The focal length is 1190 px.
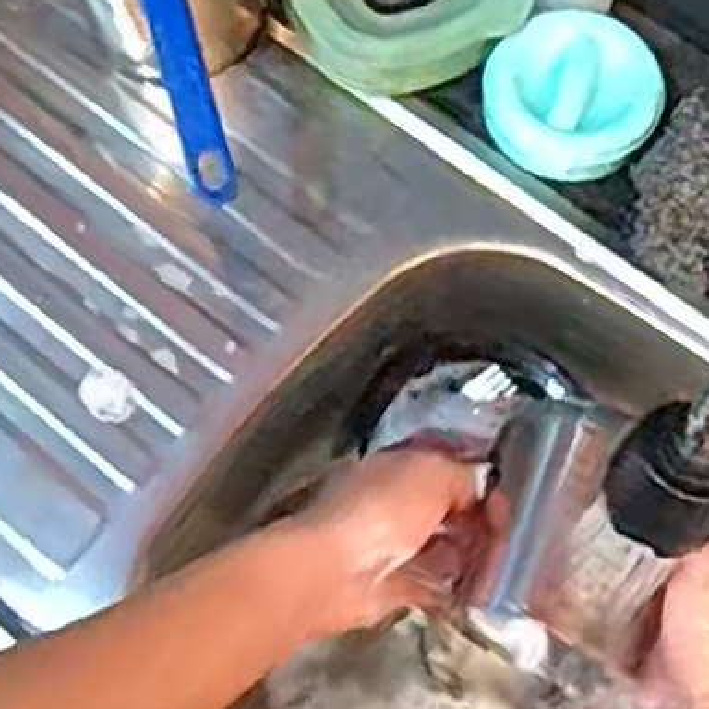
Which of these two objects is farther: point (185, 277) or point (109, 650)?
point (185, 277)

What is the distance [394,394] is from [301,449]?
69 mm

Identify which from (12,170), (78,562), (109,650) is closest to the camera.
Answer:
(109,650)

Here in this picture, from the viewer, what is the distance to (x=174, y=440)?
0.653 meters

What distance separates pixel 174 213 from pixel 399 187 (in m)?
0.218

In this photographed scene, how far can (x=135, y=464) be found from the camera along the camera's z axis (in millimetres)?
651

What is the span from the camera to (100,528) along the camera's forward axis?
0.644 metres

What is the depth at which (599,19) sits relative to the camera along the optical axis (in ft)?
2.346

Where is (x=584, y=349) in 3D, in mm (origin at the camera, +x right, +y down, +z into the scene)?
(147, -3, 759)

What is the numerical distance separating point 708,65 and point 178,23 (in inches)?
13.10

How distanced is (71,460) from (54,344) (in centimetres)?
6.7

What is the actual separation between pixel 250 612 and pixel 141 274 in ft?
0.850

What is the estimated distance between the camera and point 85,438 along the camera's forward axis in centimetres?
65.6

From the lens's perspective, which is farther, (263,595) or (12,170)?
(12,170)

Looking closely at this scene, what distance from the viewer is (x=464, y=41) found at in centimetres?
70.7

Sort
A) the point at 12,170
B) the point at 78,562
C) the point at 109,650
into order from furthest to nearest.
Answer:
the point at 12,170 → the point at 78,562 → the point at 109,650

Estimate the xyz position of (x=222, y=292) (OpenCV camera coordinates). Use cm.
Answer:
(-7.6, -3.6, 68.2)

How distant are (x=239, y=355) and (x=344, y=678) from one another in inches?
8.35

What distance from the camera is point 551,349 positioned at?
2.501 feet

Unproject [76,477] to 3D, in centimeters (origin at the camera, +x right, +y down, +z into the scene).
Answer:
(-15.4, 6.8, 65.6)

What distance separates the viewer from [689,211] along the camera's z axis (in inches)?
25.87

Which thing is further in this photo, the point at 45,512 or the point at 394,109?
the point at 394,109

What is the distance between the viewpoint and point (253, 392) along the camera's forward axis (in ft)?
2.179
